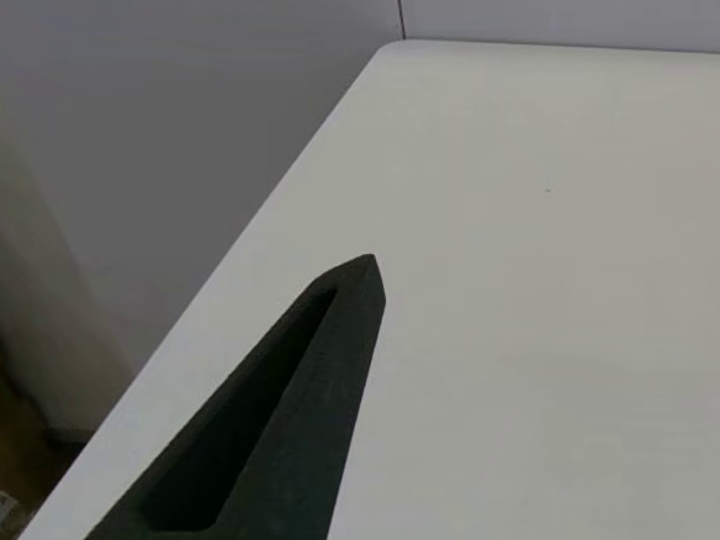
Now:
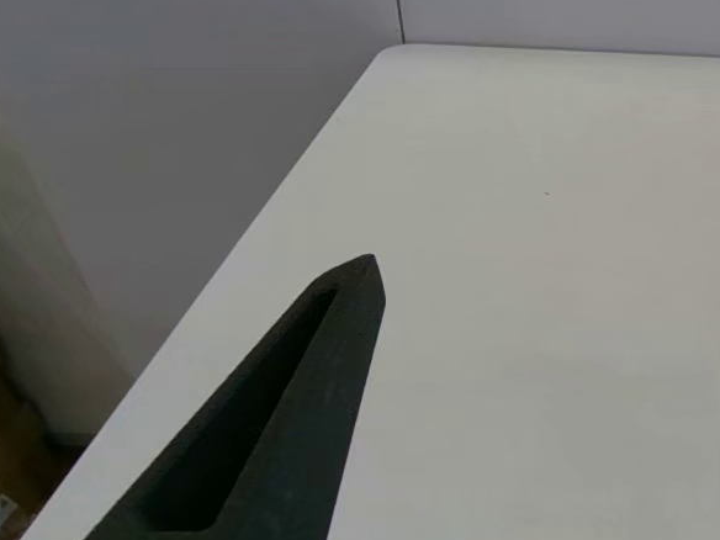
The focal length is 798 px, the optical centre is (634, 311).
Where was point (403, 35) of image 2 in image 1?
[403, 30]
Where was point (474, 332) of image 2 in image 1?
[475, 330]
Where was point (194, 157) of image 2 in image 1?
[193, 153]
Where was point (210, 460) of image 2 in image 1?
on the gripper
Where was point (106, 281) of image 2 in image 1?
[105, 277]
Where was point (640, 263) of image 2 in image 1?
[642, 261]
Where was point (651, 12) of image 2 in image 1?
[653, 9]
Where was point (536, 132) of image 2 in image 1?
[538, 129]
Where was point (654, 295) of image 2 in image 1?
[656, 293]
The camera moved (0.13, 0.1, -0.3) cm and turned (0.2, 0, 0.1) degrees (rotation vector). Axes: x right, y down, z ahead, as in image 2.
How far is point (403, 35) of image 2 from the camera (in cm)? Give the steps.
In image 1: (403, 30)
Lens distortion: small
With the camera's turn undone = (403, 30) rotated by (-0.2, 0, -0.1) degrees = (403, 34)
Disparity in y = 34 - 35 = -1 px, too small to triangulate
Depth by eye ≈ 69.8 cm
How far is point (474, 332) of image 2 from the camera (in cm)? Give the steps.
In image 1: (475, 330)
Lens distortion: small
With the camera's turn undone = (475, 330) rotated by (-0.2, 0, -0.1) degrees = (475, 333)
Disparity in x = 475 - 474 = 1 px, too small to triangulate
Depth by eye ≈ 42.2 cm
